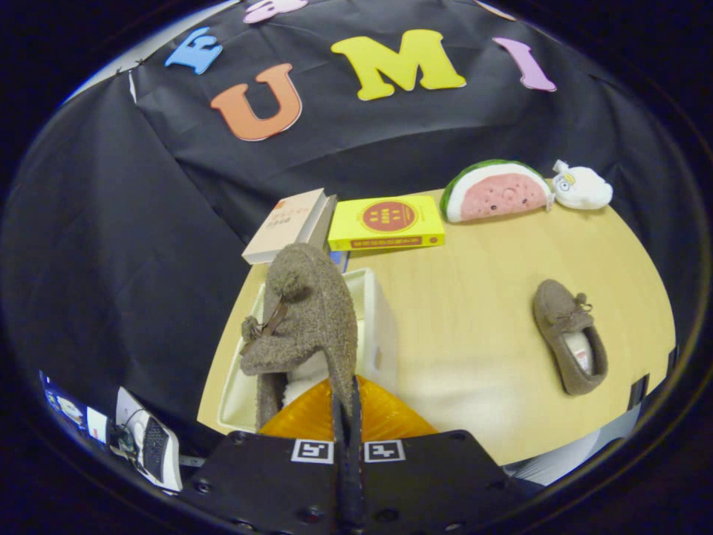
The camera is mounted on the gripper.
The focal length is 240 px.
1. What's the spatial distance between the white storage box at (372, 310) and the watermelon-slice plush at (497, 188)? (Unit: m) Just the number.
0.451
2. Guess how far the white storage box is from the lens. (Unit: m) Just the number.
0.268
3. what is distance of the yellow book to the camera
(Unit: m) Just the number.
0.549
4. Find the distance between the watermelon-slice plush and the camera. (Unit: m) Just the number.
0.449
5. How much does the yellow book measure along its longest side? (Unit: m) Just the number.
0.264
